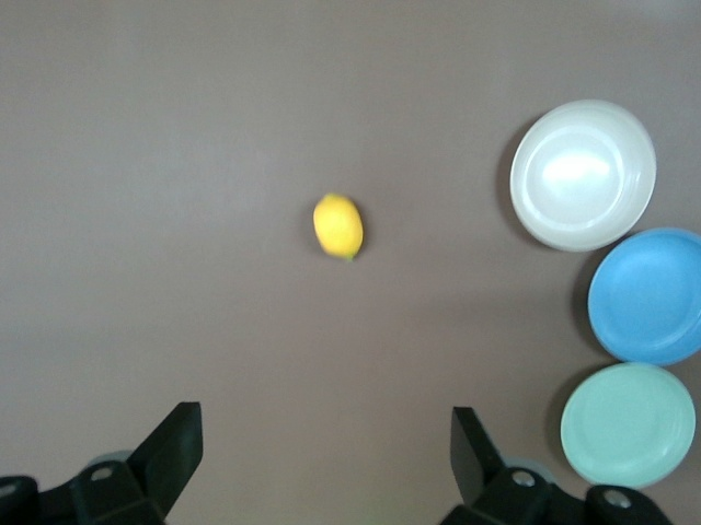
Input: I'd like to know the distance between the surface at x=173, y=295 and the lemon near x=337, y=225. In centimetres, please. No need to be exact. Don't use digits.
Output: Twenty-eight centimetres.
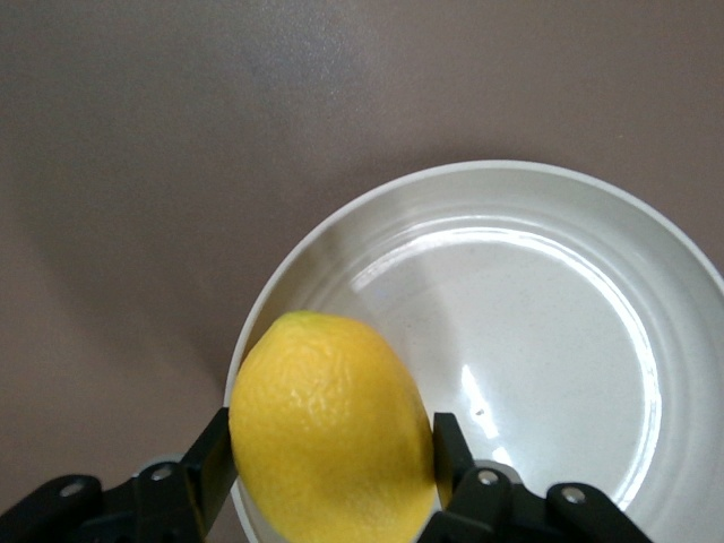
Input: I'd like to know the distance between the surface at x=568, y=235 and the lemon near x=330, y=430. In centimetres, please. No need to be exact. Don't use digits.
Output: Twelve centimetres.
